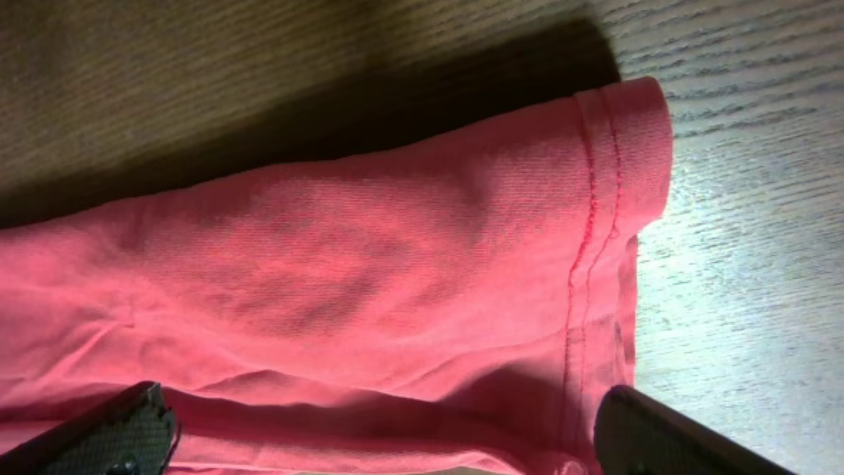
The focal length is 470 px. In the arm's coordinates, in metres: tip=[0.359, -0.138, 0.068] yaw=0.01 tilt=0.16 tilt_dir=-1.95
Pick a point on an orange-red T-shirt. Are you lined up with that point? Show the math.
Orange-red T-shirt: at (356, 296)
Where the gripper would land: (392, 271)
Error right in the image ≈ -0.010 m
Error up in the image ≈ -0.010 m
Image right, in the arm's axes = (cos(yaw), sin(yaw)) = (cos(0.01), sin(0.01)) = (1.000, 0.010)
Image up, in the arm's axes = (-sin(yaw), cos(yaw)) = (-0.010, 1.000)
Move = error right * image right + error up * image up = -0.010 * (1.000, 0.010) + (-0.010) * (-0.010, 1.000) = (-0.010, -0.010) m
Target = tip + move = (0.359, -0.138) + (-0.010, -0.010) = (0.349, -0.148) m
Length of the move = sqrt((-0.010)^2 + (-0.010)^2) = 0.014 m
Lined up (within 0.02 m)? 0.014 < 0.02, so yes
